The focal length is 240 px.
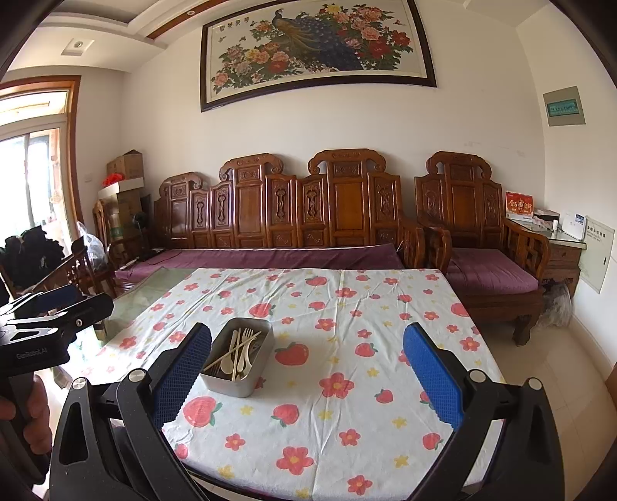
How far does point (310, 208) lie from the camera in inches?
61.49

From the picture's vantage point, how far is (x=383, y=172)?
1407mm

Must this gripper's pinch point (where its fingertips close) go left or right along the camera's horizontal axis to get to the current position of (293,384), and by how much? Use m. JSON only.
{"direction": "left", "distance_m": 0.030}

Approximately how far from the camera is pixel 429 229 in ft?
3.352

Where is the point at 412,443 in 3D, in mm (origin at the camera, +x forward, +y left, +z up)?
(275, -173, -301)

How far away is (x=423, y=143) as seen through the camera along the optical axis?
4.330ft

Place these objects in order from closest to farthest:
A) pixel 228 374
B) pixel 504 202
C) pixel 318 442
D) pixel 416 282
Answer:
1. pixel 318 442
2. pixel 228 374
3. pixel 416 282
4. pixel 504 202

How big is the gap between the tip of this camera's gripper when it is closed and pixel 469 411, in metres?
0.094

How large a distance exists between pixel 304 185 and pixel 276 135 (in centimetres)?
43.5

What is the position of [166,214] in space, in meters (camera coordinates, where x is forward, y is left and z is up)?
(1.849, 1.271, 0.411)

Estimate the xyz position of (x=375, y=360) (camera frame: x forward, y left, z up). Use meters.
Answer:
(0.478, -0.150, -0.222)

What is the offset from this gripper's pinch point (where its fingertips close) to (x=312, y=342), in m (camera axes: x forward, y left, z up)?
(0.431, -0.011, -0.165)

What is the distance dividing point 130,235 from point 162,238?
12.34 inches

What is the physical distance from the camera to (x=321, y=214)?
154.9cm

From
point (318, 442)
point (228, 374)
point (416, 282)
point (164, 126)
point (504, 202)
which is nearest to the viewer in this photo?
point (318, 442)

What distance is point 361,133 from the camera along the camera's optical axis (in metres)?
1.396

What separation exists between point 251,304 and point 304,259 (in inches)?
26.31

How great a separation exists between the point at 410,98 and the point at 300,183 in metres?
0.994

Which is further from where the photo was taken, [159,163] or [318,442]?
[159,163]

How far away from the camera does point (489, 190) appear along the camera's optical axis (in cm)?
123.7

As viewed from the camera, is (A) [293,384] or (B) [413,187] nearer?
(A) [293,384]

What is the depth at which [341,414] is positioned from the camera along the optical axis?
1.176 ft

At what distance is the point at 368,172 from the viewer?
143.2 centimetres

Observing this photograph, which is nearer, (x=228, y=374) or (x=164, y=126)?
(x=228, y=374)

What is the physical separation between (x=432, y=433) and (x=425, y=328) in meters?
0.310

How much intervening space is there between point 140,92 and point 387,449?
3.069 meters

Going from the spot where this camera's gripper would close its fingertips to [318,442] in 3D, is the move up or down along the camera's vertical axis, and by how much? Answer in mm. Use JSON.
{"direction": "down", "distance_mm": 264}
